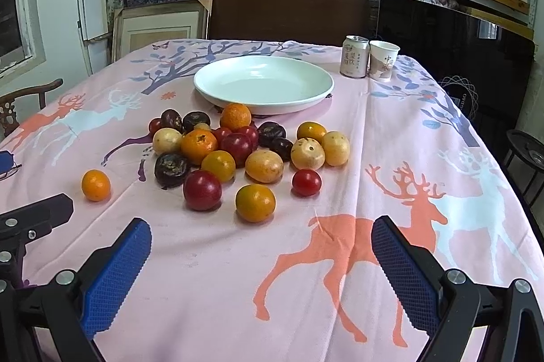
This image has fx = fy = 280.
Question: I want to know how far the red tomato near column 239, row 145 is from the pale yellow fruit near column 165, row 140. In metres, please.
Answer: 0.093 m.

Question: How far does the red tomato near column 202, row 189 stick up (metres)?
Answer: 0.032 m.

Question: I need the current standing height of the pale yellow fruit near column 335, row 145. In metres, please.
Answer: 0.034 m.

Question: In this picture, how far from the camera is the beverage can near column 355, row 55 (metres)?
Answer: 0.570 m.

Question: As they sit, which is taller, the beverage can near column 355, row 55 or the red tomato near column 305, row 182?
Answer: The beverage can.

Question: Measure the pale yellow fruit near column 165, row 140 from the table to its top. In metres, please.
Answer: 0.033 m.

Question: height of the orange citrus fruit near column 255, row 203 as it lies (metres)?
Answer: 0.027 m.

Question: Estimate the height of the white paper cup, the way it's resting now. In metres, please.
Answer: 0.088 m.

